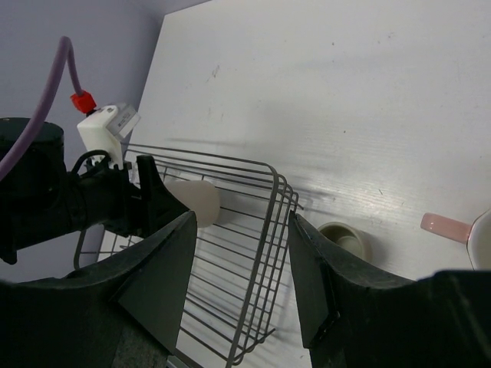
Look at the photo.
To line the gripper up with the pink mug at x=474, y=235, it needs to move seventeen centimetres to the right.
The pink mug at x=474, y=235 lies at roughly twenty-two centimetres from the camera.
